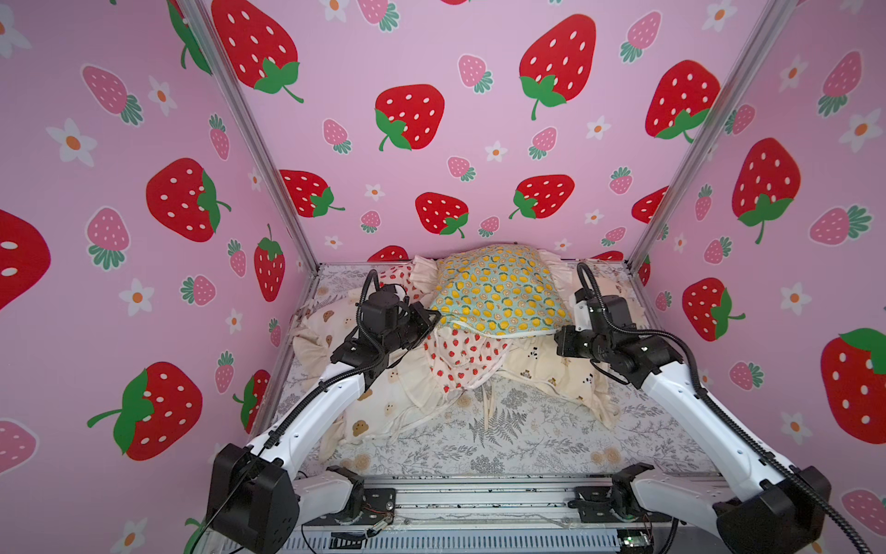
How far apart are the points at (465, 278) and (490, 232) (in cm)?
38.7
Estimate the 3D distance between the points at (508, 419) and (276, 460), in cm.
60.1
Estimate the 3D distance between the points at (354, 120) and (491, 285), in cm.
56.9
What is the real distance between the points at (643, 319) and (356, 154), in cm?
101.2
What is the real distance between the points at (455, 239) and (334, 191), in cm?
42.6
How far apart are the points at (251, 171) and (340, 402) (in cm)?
74.8
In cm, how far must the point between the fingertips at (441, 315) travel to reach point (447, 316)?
1.4
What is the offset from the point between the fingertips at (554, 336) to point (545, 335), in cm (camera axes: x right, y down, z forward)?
-2.0, -0.2, 0.4
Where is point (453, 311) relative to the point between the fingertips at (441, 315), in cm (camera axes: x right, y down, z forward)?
2.8, -0.9, 1.0
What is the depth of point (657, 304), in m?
1.149
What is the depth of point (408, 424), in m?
0.873
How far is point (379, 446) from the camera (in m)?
0.844
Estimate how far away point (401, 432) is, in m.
0.859
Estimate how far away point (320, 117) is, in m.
0.881
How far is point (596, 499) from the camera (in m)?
0.758
